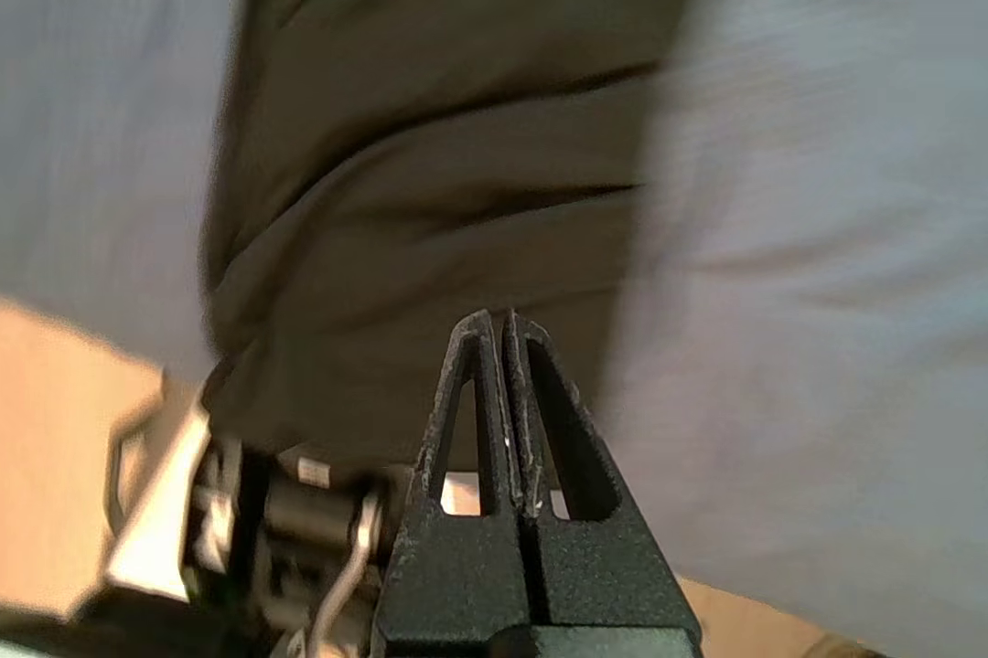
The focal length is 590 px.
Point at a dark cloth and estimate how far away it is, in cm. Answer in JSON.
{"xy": [424, 195], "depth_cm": 31.0}
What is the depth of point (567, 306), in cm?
31.4
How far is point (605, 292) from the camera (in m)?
0.311
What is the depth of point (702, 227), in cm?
33.0
